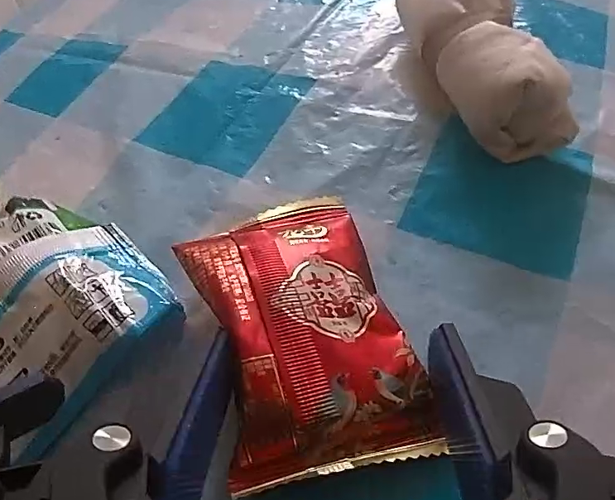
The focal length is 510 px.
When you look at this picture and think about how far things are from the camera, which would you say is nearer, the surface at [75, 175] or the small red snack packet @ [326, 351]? the small red snack packet @ [326, 351]
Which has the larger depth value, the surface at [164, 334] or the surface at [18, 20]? the surface at [18, 20]
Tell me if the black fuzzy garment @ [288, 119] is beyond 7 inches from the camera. not visible
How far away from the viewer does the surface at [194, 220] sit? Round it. 7 inches
